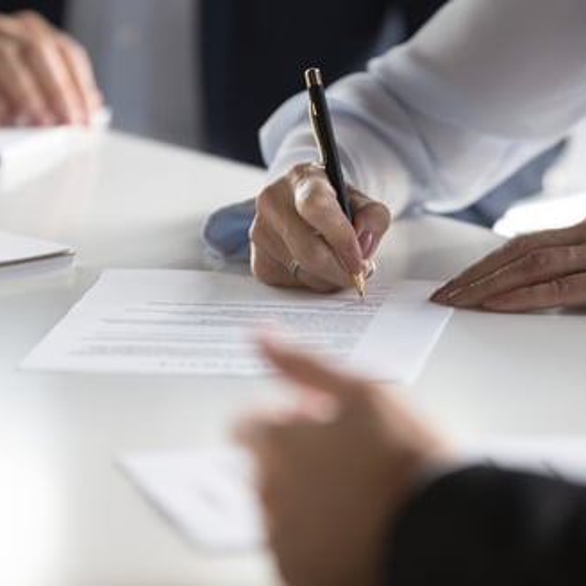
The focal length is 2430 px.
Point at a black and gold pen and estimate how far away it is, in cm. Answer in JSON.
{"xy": [329, 152], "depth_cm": 126.5}
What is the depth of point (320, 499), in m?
0.899
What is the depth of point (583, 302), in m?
1.206
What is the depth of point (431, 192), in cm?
149.2
